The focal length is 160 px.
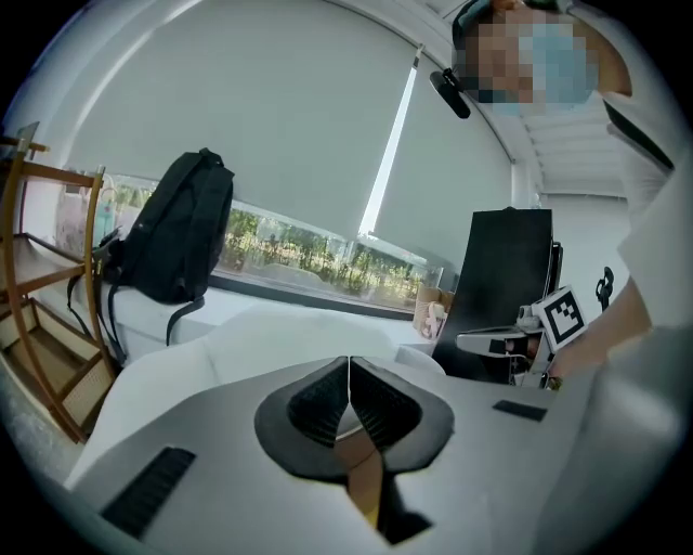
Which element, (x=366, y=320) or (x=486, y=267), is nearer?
(x=366, y=320)

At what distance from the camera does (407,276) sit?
1.093 m

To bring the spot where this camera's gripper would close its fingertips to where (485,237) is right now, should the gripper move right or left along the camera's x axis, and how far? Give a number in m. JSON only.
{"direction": "right", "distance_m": 0.583}

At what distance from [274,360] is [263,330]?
0.210 ft

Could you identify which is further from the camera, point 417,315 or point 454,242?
point 454,242

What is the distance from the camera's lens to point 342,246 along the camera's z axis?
0.846m

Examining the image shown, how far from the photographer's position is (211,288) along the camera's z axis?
1.814 ft

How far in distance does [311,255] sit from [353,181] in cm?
39.9

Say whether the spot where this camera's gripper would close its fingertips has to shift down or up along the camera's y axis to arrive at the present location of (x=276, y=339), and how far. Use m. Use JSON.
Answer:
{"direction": "down", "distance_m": 0.075}

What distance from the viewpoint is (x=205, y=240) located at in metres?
0.387

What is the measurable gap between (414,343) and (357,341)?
1.292ft

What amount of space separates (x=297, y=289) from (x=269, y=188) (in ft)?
1.497

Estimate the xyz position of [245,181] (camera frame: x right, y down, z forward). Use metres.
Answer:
(-0.385, -0.355, 0.499)

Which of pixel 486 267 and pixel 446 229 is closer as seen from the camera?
pixel 486 267

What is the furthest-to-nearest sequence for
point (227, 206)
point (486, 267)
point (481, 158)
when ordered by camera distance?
point (481, 158)
point (486, 267)
point (227, 206)

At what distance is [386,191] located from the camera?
0.704 metres

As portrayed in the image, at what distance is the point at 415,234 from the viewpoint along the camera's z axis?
81.6 centimetres

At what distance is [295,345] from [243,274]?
51.9 centimetres

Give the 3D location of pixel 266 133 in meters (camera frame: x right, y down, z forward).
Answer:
(-0.318, -0.558, 0.476)

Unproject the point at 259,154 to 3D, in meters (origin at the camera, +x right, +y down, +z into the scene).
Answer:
(-0.340, -0.466, 0.490)

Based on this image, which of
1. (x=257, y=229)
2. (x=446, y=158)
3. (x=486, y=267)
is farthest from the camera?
(x=446, y=158)

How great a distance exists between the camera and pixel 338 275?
0.871 metres

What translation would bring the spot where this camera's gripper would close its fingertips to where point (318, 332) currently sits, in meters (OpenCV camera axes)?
(-0.077, 0.077, 0.256)

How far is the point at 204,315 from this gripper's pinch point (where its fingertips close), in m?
0.490

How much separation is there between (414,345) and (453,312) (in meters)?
0.228

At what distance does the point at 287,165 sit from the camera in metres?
0.546

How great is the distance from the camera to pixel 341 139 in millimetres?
596
